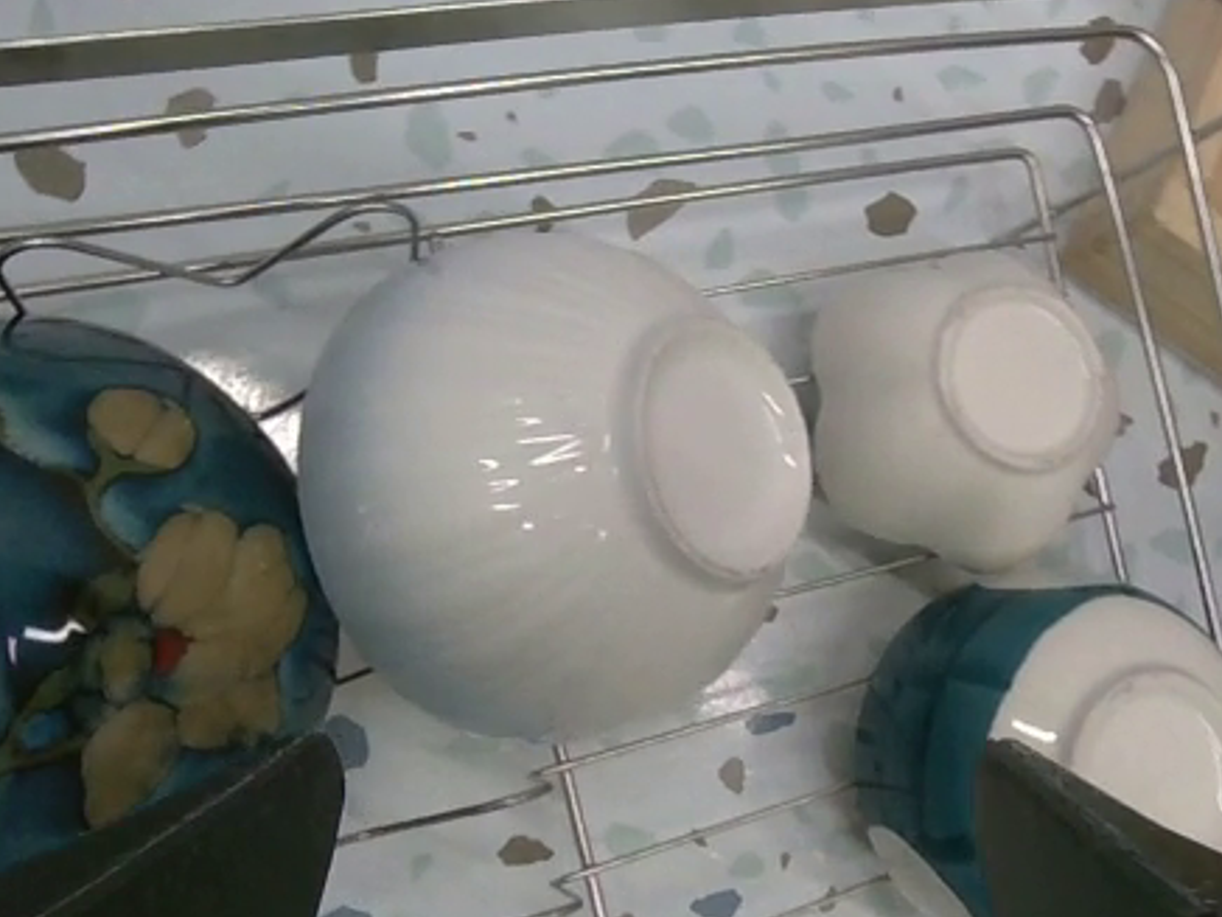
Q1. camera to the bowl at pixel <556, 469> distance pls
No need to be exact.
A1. 20 centimetres or so.

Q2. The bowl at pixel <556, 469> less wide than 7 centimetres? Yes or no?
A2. No.

